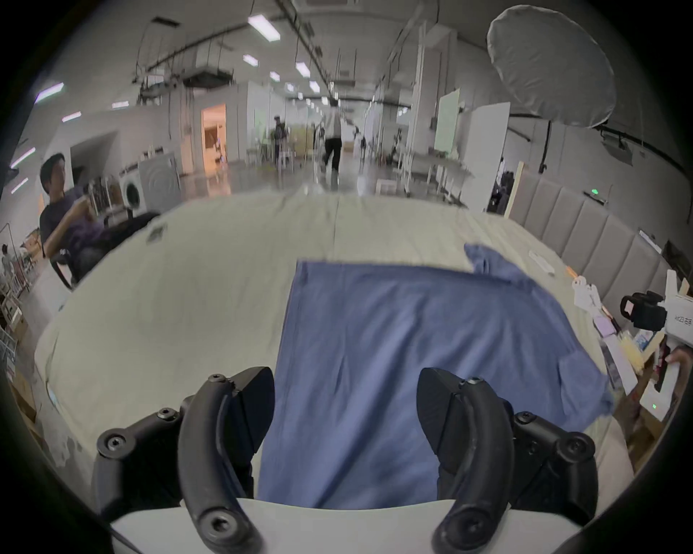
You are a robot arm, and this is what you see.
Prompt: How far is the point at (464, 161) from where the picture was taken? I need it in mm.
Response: Roughly 2879 millimeters from the viewpoint.

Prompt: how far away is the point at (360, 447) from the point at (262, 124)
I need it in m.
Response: Around 7.878 meters.

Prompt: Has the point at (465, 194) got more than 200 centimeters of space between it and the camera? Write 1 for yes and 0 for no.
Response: 1

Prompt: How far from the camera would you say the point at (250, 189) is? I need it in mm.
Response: Roughly 3169 millimeters from the viewpoint.

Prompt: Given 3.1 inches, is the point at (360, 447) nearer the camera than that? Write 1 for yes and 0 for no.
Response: 0

